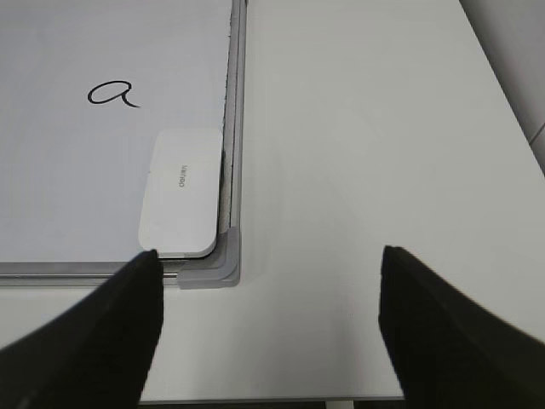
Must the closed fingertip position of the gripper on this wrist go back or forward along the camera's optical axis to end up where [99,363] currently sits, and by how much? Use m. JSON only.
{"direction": "back", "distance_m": 0.043}

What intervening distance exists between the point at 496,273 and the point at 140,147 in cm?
35.3

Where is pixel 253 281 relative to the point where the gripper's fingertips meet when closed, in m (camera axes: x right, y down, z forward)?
(-0.017, 0.053, 0.235)

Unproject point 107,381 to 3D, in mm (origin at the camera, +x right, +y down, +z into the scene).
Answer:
(-32, 37, 82)

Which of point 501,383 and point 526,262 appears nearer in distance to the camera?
point 501,383

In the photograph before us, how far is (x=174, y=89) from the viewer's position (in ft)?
1.557

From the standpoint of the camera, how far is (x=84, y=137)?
0.434 metres

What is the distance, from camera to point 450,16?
1.877 ft

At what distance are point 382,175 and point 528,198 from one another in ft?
0.456

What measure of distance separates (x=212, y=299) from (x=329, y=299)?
9.7cm

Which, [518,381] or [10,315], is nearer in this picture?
[518,381]

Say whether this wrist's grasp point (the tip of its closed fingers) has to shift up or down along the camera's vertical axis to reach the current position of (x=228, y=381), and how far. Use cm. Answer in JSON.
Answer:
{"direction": "down", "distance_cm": 11.7}

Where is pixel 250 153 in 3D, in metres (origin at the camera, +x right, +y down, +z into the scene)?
(-0.025, -0.037, 0.434)

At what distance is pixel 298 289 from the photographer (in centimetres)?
35.2

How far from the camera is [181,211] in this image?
356 millimetres

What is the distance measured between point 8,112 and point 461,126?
49.0cm

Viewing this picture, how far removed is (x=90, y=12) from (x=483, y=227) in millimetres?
537

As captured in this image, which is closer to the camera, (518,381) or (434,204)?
(518,381)

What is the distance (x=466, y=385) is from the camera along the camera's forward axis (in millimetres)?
75

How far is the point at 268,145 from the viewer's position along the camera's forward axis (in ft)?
1.445

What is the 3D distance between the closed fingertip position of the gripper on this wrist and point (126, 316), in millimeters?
43

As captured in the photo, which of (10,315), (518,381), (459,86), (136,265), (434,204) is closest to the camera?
(518,381)

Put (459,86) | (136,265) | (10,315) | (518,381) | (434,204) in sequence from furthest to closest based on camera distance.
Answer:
(459,86), (434,204), (10,315), (136,265), (518,381)

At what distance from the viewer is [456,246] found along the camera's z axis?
1.239 feet

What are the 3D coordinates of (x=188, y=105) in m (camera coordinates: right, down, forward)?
(-0.095, -0.092, 0.461)

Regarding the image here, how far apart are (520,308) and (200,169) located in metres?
0.296

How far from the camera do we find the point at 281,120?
1.510 feet
